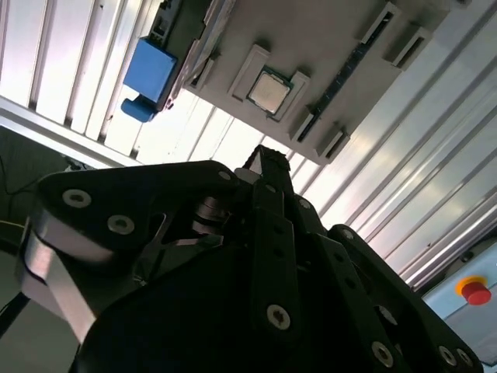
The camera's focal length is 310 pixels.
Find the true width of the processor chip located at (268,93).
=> 3.2 centimeters
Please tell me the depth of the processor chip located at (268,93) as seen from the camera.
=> 30.6 centimeters
